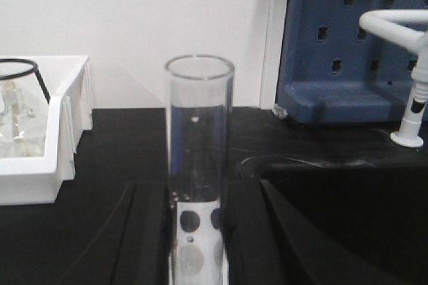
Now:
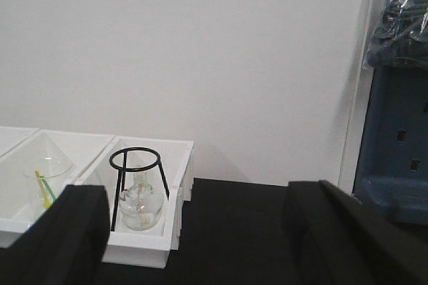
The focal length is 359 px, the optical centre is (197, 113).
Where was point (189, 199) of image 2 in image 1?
[89, 128]
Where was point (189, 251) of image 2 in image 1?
[90, 179]
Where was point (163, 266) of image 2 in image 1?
[53, 199]
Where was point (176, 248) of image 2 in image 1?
[71, 177]
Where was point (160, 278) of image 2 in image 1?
[48, 211]
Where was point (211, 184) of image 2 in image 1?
[118, 112]
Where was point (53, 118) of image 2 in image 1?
out of view
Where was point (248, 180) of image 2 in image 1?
[163, 104]
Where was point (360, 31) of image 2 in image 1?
out of view
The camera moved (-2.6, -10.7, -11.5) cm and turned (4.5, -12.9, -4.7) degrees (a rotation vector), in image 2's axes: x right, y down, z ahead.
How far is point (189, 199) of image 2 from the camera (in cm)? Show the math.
In image 1: (89, 128)
Lens distortion: small
Without the rotation = (89, 128) rotated by (-4.5, 12.9, 4.7) degrees = (171, 150)
Disparity in y = 150 - 199 = -49 px
Pixels from centre = 150 - 113 = 37 px
Depth = (focal length * move down - pixels from centre * move ahead) / disparity = (359 * (-10.7) - 37 * (-11.5)) / (-49) = (-3841.3 - (-425.5)) / (-49) = -3415.8 / (-49) = 69.7 cm
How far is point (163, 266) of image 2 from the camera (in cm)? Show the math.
In image 1: (53, 199)
Lens distortion: small
Without the rotation = (53, 199) rotated by (-4.5, 12.9, 4.7) degrees = (131, 215)
Disparity in y = 215 - 266 = -51 px
Pixels from centre = 215 - 113 = 102 px
Depth = (focal length * move down - pixels from centre * move ahead) / disparity = (359 * (-10.7) - 102 * (-11.5)) / (-51) = (-3841.3 - (-1173)) / (-51) = -2668.3 / (-51) = 52.3 cm
